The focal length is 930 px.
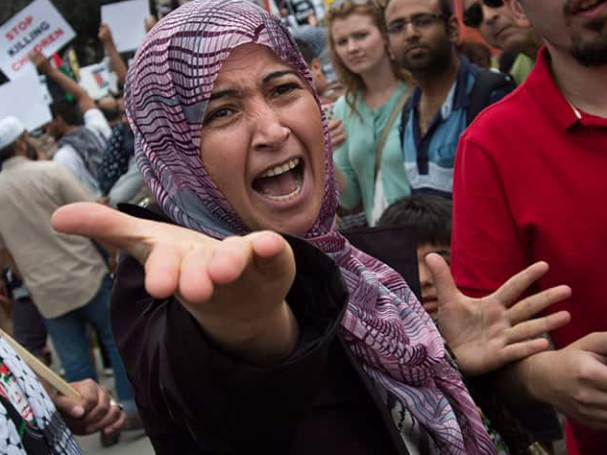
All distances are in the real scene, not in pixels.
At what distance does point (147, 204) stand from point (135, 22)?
767 cm

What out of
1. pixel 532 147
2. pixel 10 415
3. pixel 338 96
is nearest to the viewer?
pixel 532 147

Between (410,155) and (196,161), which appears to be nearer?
(196,161)

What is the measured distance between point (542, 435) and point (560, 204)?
33.8 inches

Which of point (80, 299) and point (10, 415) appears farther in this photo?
point (80, 299)

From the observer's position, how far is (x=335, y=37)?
515 centimetres

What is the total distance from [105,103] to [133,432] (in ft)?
14.2

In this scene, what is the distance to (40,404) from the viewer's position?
8.61 ft

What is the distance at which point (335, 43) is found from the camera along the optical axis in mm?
5146

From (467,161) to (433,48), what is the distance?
89.2 inches

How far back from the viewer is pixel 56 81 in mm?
8177

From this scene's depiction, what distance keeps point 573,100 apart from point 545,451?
784 millimetres

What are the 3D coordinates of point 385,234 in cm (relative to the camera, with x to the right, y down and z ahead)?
(18, 2, 205)

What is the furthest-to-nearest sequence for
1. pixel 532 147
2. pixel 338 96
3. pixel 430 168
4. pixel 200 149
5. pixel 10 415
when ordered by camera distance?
pixel 338 96 → pixel 430 168 → pixel 10 415 → pixel 532 147 → pixel 200 149

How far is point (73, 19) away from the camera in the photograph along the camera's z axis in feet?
149

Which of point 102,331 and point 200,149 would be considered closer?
point 200,149

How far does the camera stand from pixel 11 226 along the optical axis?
20.9 ft

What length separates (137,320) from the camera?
60.0 inches

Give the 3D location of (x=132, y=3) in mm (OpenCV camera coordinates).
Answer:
(-1699, -2222, 9262)

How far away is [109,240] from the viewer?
1120mm

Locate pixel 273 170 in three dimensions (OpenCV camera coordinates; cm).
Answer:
(-6, -10, 171)

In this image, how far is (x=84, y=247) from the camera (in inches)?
252

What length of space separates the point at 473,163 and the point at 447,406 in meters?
0.63
